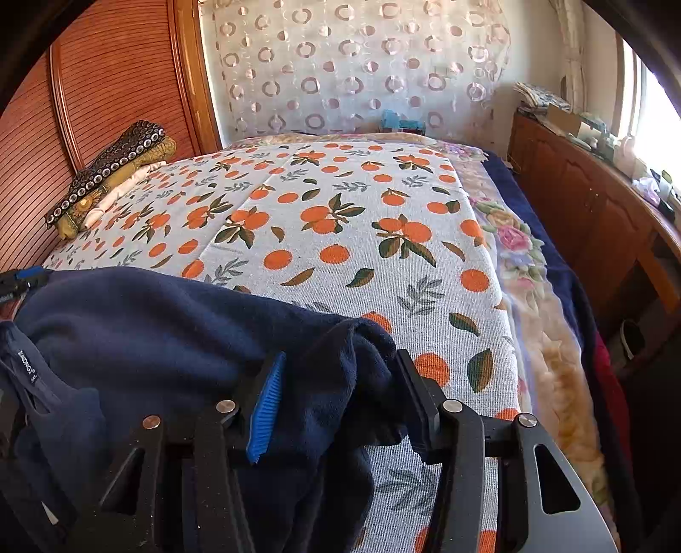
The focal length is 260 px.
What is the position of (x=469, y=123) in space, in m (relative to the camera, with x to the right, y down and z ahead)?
(0.945, -1.204, 1.461)

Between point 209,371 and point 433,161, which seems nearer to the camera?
point 209,371

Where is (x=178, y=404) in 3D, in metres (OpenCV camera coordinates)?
(-0.076, 0.054, 0.099)

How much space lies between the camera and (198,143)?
1106 mm

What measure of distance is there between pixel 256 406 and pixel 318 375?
0.109 ft

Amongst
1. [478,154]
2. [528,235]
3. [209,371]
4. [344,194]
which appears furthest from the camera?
[478,154]

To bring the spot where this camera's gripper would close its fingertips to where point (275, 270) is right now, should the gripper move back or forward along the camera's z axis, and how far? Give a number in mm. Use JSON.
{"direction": "forward", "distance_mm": 47}

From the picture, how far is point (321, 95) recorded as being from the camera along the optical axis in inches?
61.84

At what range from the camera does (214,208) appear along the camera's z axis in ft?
0.814

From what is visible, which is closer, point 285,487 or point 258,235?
point 285,487

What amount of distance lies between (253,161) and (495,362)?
37.7cm

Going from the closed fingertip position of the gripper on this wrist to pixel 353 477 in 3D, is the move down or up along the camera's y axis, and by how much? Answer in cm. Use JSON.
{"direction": "down", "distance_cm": 3.9}

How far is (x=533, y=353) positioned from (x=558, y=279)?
0.264m

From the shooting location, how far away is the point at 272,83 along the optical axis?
1.516 metres

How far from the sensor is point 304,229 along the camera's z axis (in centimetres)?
20.6

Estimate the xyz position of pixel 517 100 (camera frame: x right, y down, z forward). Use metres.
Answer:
(1.292, -1.375, 1.197)

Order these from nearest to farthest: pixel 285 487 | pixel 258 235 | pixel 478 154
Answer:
pixel 285 487 < pixel 258 235 < pixel 478 154

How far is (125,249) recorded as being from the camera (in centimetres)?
21.8

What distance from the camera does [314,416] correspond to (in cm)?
9.3

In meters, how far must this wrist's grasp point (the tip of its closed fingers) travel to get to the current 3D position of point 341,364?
0.030

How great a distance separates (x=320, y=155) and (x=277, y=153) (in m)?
0.072

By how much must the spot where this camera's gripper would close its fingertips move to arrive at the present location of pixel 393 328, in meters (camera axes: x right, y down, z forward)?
(0.028, -0.016, 0.010)

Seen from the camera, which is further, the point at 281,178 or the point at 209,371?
the point at 281,178

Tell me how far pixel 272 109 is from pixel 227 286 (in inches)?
84.07

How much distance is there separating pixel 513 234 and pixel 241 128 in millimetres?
2180

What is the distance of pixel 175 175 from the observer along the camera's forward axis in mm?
349

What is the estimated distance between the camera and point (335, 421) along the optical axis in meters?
0.093
